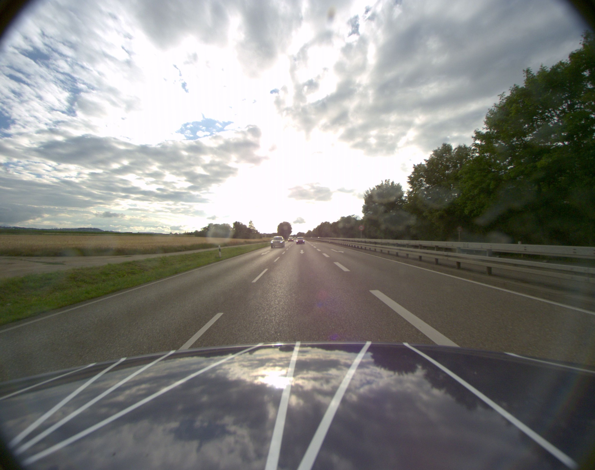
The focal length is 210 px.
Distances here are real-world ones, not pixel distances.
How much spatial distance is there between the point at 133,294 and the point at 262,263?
724 centimetres

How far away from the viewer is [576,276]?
4.37 meters

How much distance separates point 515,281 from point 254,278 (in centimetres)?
898

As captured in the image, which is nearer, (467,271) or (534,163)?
(467,271)

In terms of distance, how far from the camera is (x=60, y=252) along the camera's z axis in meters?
16.5

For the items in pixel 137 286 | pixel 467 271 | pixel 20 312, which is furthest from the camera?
pixel 467 271

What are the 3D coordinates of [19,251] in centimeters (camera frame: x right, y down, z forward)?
(-2111, 108, 1578)

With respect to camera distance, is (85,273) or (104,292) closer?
(104,292)

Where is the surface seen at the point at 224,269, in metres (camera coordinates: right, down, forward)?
(-4.02, 1.73, 11.31)

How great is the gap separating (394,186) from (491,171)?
25.3 metres

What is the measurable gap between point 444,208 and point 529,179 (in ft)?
31.7

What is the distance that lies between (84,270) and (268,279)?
381 inches

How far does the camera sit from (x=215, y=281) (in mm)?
8215

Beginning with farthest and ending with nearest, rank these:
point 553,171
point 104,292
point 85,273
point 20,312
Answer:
point 553,171, point 85,273, point 104,292, point 20,312

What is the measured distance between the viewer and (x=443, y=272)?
26.6 ft

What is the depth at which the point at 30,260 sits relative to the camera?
46.5 feet

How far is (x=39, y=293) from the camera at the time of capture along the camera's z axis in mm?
7490

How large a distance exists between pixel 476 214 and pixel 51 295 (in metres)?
26.8

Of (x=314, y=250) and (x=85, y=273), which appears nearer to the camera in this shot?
(x=85, y=273)

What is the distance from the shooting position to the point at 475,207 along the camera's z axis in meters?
20.2

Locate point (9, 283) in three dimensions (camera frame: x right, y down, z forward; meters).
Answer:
(-10.26, 1.65, 7.41)

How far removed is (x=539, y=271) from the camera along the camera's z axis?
5.05 meters

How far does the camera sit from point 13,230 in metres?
46.7
